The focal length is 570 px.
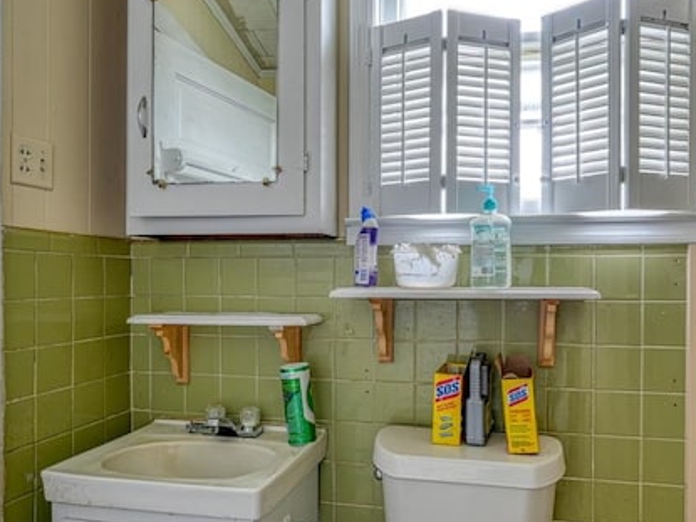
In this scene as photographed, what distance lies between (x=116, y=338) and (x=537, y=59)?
132cm

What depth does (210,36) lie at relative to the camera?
147 cm

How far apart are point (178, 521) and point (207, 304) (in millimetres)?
595

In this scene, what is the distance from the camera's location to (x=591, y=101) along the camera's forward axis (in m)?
1.30

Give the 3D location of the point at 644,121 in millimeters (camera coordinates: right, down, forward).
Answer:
(669, -313, 1253)

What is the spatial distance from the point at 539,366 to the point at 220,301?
852mm

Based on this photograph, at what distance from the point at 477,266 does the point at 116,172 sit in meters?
0.99

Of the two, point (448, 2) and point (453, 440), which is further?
point (448, 2)

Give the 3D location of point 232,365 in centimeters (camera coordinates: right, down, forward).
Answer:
(-31, 28, 157)

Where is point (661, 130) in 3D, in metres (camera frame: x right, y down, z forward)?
(0.71, -0.30, 1.26)

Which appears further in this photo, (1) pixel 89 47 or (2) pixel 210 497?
(1) pixel 89 47

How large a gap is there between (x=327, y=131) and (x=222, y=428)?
786mm

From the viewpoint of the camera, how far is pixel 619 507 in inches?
51.4

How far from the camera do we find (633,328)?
1313 mm

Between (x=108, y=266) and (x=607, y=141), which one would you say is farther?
(x=108, y=266)

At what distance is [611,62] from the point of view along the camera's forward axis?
1.27m

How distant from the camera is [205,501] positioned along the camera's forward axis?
3.68 ft

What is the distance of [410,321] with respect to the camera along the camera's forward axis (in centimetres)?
145

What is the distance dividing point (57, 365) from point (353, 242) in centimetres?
74

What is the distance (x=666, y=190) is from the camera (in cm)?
126

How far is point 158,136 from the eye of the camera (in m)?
1.46
